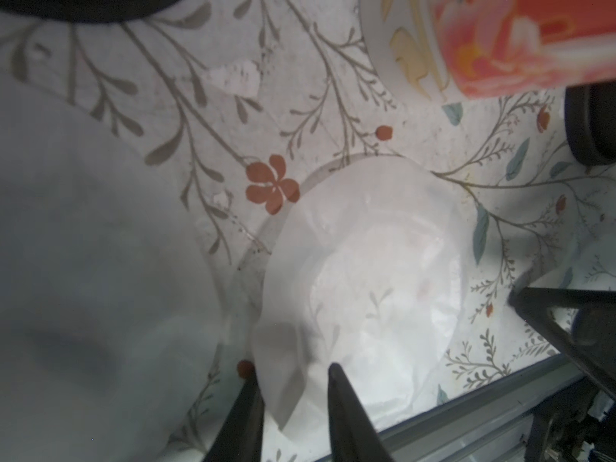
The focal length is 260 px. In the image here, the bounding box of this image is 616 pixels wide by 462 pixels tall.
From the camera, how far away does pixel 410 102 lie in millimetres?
100

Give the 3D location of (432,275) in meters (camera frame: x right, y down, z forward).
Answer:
(0.059, 0.020, 0.128)

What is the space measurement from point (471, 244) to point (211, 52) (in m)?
0.139

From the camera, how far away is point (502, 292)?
15.9cm

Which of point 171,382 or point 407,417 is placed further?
point 407,417

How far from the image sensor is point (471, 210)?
13.2 centimetres

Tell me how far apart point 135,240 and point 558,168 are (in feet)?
0.714

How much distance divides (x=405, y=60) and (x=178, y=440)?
5.46 inches

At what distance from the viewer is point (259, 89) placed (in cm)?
7.7

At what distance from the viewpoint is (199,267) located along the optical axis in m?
0.078

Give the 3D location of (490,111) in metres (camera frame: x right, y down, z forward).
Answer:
(0.084, -0.052, 0.125)

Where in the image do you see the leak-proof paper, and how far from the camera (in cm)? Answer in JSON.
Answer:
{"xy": [364, 260], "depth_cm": 10.8}

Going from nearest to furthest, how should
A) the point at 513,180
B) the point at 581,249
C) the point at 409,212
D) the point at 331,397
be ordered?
the point at 331,397 → the point at 409,212 → the point at 513,180 → the point at 581,249

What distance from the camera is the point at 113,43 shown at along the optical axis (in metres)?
0.059

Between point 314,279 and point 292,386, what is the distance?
0.040 m

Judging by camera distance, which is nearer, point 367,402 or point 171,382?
point 171,382

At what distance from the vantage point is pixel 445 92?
0.086 m

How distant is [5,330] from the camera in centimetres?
6.0
